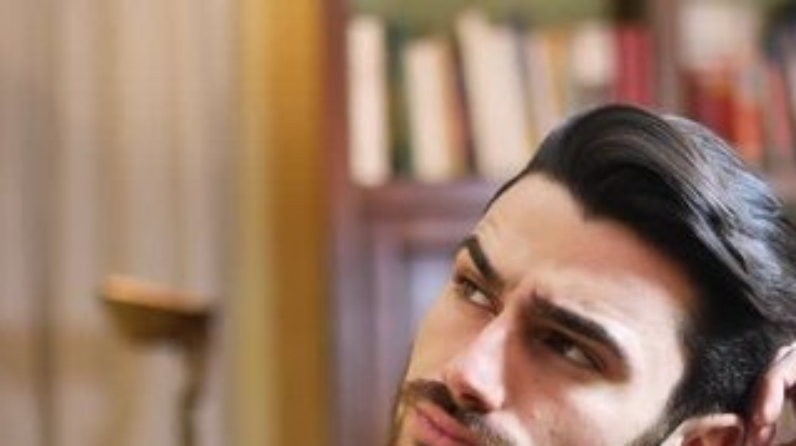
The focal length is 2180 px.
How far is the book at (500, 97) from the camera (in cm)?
337.3
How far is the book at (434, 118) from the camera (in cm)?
337.3
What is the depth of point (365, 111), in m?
3.344
